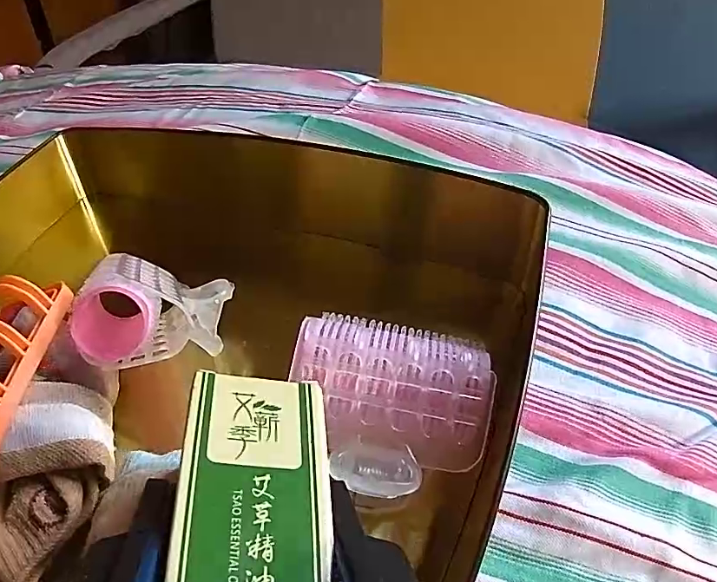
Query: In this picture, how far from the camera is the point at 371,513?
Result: 0.164 meters
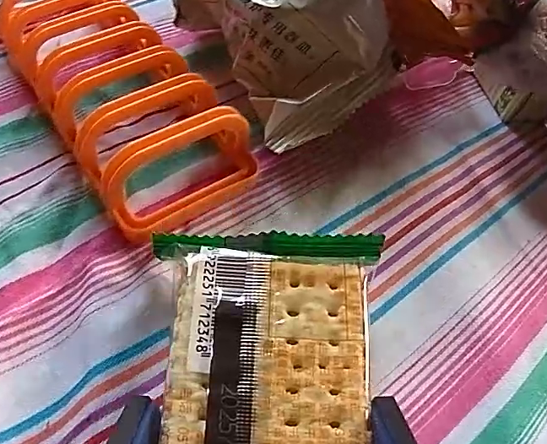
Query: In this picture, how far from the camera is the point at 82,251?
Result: 0.143 meters
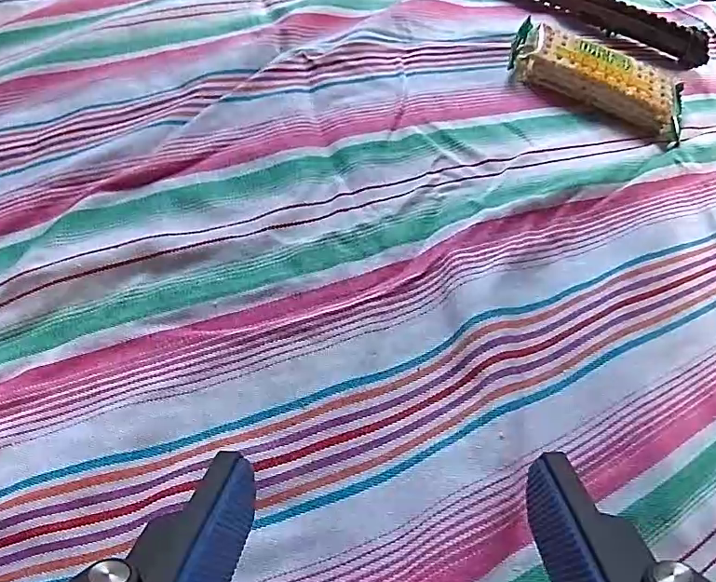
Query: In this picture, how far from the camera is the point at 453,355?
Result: 0.180 meters
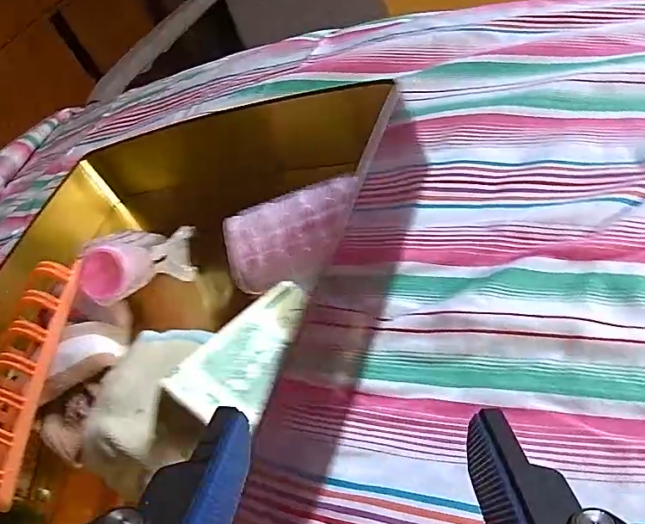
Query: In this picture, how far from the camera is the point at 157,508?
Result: 0.082 meters
